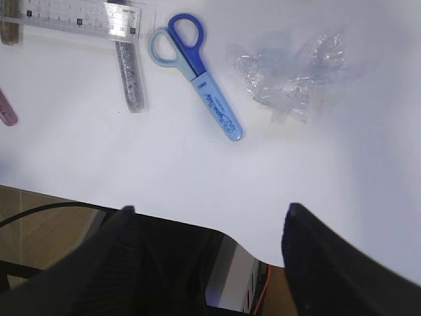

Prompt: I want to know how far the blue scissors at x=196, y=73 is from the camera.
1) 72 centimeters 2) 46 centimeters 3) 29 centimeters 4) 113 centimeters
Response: 3) 29 centimeters

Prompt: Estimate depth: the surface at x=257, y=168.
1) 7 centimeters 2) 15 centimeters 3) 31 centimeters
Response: 3) 31 centimeters

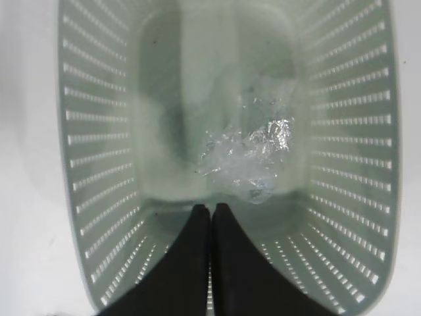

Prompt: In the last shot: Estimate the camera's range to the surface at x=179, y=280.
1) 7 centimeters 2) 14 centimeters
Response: 1) 7 centimeters

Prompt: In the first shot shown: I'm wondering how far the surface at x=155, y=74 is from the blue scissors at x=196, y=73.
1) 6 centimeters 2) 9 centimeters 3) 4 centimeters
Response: 3) 4 centimeters

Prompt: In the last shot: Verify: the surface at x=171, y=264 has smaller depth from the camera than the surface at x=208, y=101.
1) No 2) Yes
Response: 2) Yes

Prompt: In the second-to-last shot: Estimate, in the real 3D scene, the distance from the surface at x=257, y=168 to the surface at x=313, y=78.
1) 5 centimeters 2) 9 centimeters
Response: 2) 9 centimeters

